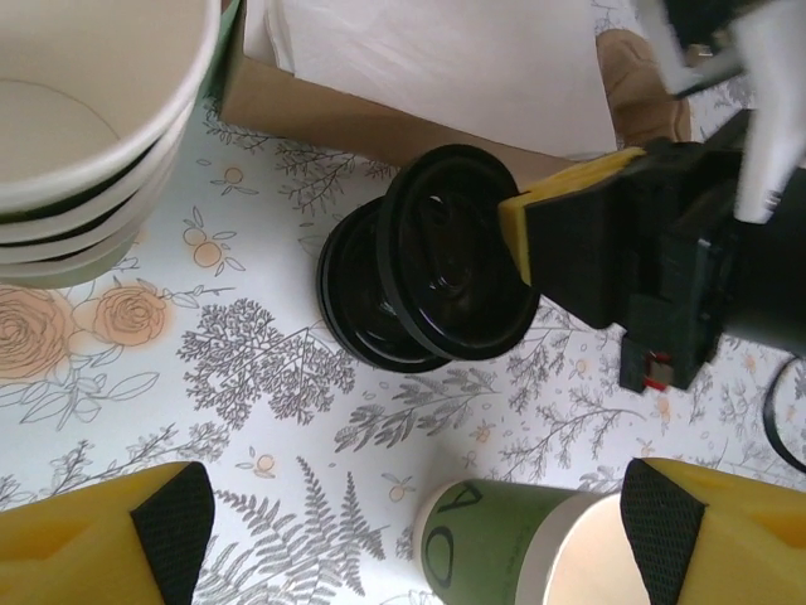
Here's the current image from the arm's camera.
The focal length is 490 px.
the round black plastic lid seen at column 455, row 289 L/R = right
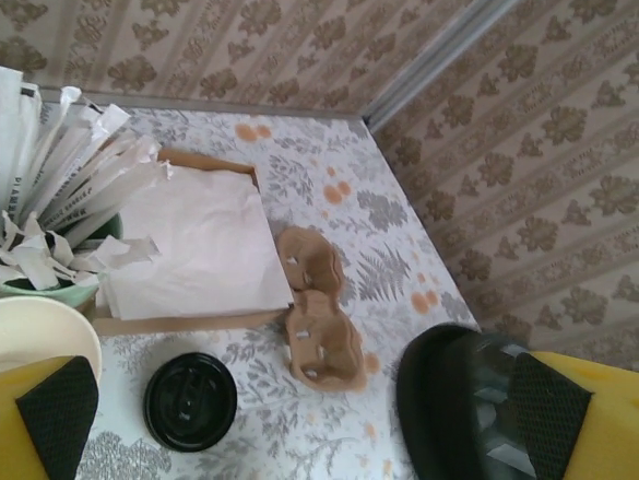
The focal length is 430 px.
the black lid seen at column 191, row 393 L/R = left
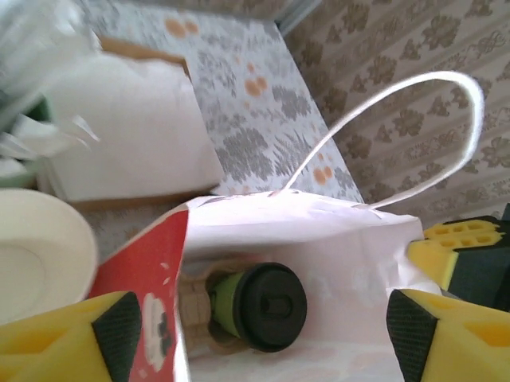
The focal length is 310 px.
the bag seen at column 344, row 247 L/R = right
